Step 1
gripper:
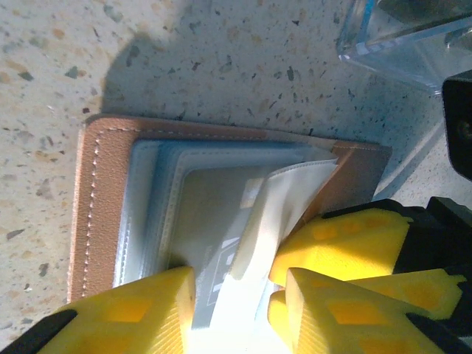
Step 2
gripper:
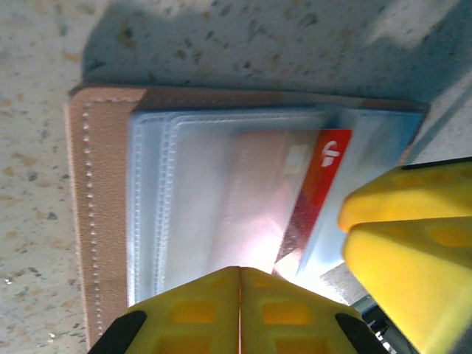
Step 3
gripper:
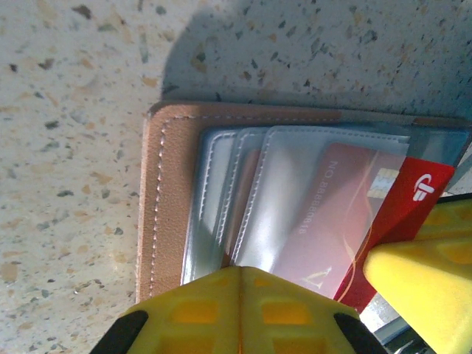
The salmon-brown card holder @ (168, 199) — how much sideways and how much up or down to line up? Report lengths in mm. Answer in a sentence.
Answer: Slide 18 millimetres to the left and 34 millimetres up.
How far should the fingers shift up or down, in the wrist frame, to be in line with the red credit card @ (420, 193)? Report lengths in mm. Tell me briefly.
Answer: 22 millimetres up.
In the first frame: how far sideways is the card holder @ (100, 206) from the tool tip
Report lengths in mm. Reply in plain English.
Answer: 39 millimetres to the left to line up with the card holder @ (100, 206).
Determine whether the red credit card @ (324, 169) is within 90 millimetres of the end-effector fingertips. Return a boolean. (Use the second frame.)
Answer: true
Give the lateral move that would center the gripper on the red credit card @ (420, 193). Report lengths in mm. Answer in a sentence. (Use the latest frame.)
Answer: That's 63 millimetres to the right.
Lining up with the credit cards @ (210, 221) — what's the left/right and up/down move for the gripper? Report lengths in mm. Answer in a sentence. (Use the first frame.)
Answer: Shift it 10 millimetres to the left and 17 millimetres up.
